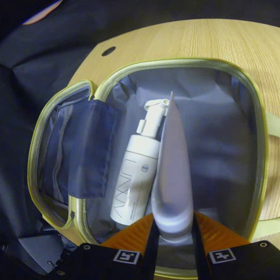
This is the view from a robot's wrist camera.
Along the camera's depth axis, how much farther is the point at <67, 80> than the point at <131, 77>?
0.380m

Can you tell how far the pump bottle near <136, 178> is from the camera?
0.167m

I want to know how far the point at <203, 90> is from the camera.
0.176m

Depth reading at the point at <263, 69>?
0.163m

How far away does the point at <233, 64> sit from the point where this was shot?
0.119m

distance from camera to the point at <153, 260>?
0.065m

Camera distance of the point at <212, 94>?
0.170m

